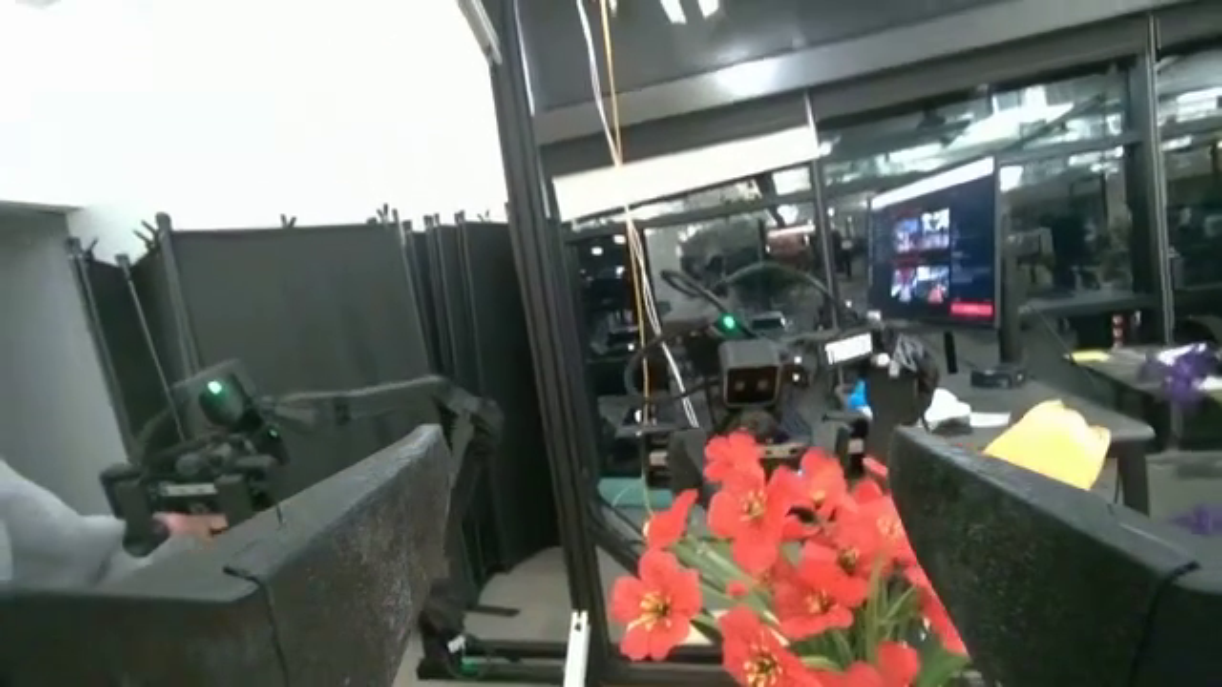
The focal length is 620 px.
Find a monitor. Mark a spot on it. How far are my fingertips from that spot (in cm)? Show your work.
Where the fingertips would meet: pixel (682, 447), depth ≈ 10.9 cm
Monitor: pixel (936, 239), depth ≈ 127.6 cm
Ahead = object depth − fingertip depth = 127.6 − 10.9 = 116.7 cm
Right of the fingertips ≈ 64.2 cm
Down from the fingertips ≈ -23.4 cm
Total distance = √(ahead² + right² + down²) = √(116.7² + 64.2² + (-23.4)²) = 135.2 cm
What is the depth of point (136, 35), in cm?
206.4
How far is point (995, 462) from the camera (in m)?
0.087
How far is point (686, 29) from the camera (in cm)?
334.1
